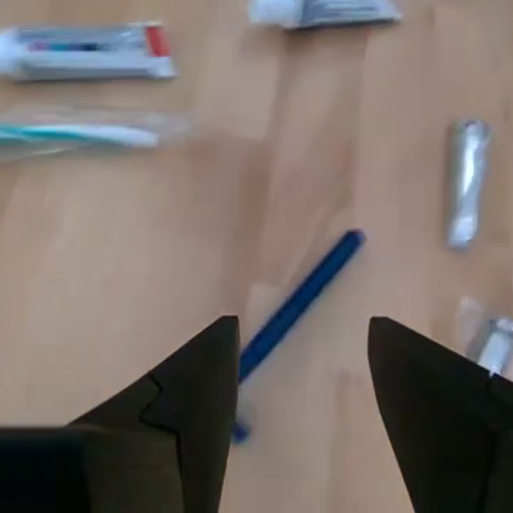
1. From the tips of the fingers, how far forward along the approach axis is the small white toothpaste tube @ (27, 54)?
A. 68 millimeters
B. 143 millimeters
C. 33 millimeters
B.
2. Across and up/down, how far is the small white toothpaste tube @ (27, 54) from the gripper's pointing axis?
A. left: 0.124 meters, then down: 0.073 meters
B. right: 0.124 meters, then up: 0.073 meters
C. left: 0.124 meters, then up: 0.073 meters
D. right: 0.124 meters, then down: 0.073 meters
C.
